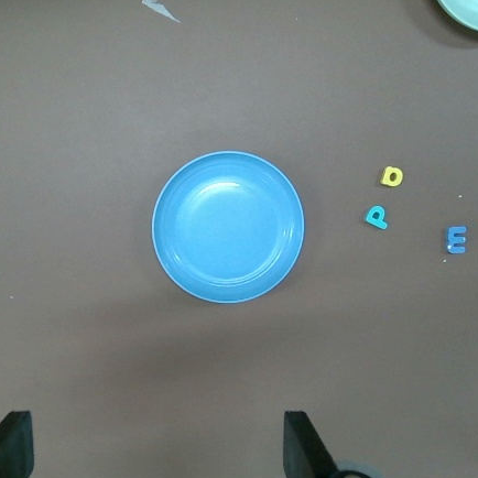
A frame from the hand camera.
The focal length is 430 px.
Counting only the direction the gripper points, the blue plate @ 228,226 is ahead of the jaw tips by 41.2 centimeters.
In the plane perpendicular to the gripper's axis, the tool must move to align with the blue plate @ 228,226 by 6.6 centimeters right and 7.0 centimeters up.
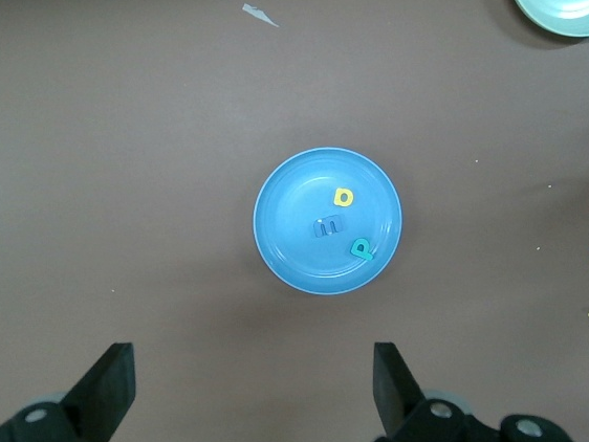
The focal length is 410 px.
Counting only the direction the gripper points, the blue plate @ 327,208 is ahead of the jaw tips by 39.2 centimeters.
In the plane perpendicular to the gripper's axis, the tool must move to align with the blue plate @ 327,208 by 7.3 centimeters right and 1.4 centimeters up.
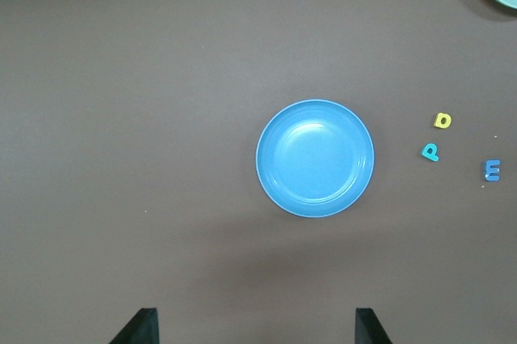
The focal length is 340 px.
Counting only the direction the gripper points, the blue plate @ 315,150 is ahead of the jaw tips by 41.7 centimeters.
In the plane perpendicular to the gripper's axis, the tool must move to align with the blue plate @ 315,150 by 7.2 centimeters right and 9.2 centimeters up.
